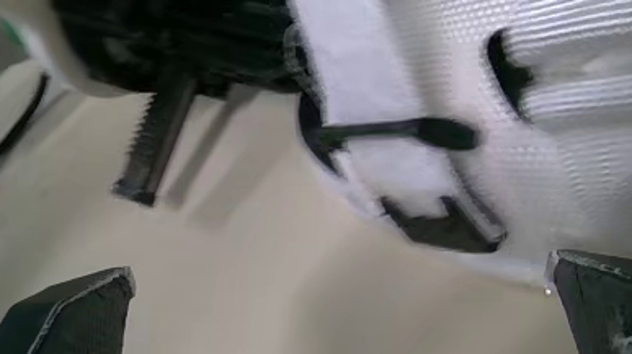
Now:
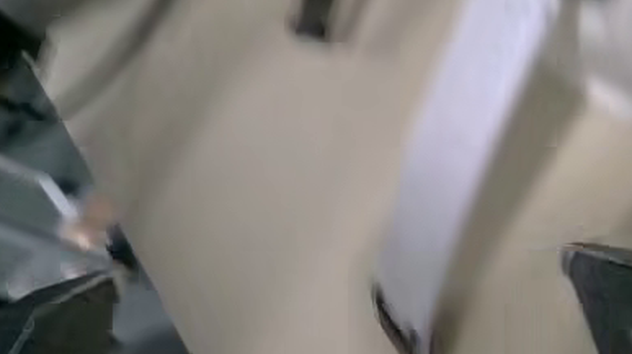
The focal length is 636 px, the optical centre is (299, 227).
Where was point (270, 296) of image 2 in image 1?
out of view
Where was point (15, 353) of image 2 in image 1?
on the gripper
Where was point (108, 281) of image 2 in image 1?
on the gripper
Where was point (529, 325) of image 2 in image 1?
out of view
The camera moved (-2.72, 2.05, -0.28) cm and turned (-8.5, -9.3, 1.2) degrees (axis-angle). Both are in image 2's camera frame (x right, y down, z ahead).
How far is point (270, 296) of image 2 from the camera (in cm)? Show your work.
Match in image 1: out of view, so can't triangulate
Estimated depth ≈ 22.0 cm
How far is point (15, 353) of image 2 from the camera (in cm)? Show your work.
Match in image 1: it moves with the camera, so can't triangulate
Estimated depth ≈ 7.1 cm
